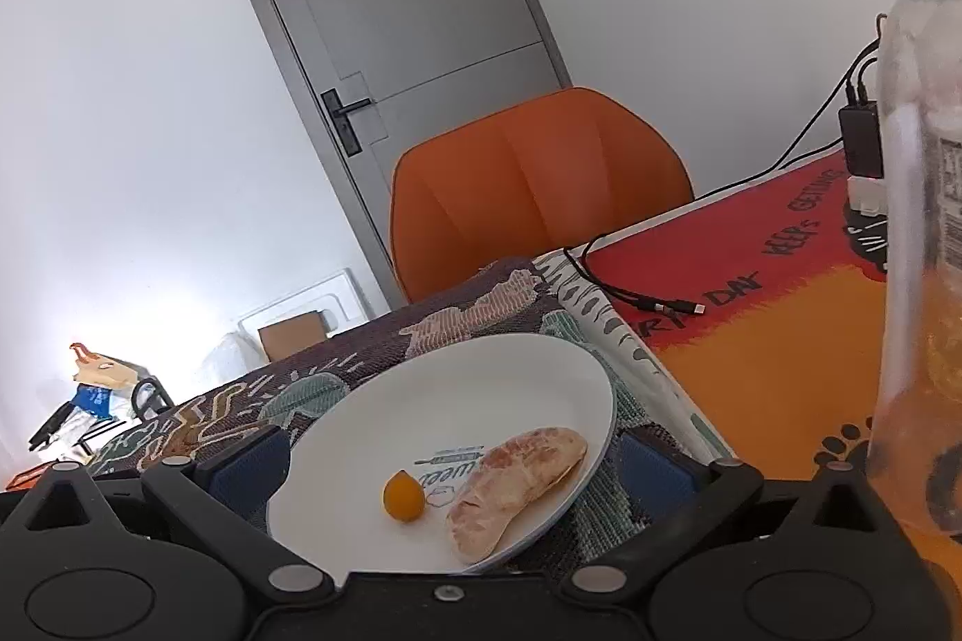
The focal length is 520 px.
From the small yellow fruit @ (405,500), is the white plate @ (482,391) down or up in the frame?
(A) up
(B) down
(A) up
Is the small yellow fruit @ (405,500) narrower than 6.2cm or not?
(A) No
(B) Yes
(B) Yes
